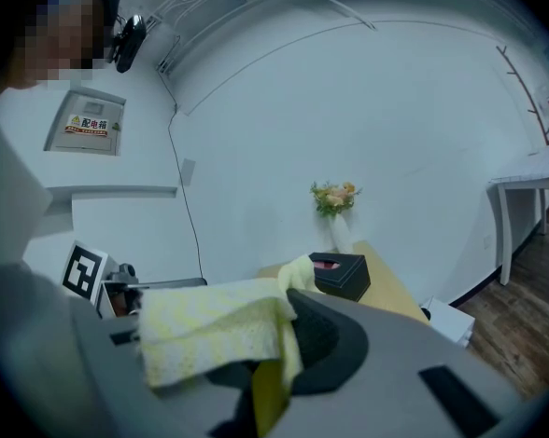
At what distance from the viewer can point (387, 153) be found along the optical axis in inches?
21.22

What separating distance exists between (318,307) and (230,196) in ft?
2.864

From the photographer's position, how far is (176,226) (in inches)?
33.98

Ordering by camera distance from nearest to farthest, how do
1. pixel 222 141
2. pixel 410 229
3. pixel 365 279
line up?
pixel 365 279
pixel 410 229
pixel 222 141

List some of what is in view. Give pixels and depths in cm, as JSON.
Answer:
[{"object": "box", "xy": [341, 273], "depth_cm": 29.8}]

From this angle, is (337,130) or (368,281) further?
(337,130)

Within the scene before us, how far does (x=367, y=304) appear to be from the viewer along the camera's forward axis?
0.266m

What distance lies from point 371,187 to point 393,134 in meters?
0.318

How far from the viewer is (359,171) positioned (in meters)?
0.599

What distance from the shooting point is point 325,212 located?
21.79 inches

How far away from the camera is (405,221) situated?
536 mm

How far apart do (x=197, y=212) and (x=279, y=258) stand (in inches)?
27.07

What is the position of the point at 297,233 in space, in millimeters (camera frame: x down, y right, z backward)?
(77, 122, -740)

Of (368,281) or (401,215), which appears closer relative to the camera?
(368,281)

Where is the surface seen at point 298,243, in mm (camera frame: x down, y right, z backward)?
(134, 128, -742)

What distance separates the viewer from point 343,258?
35.5 cm

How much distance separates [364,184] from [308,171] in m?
0.288

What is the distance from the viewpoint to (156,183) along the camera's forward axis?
77.3 centimetres
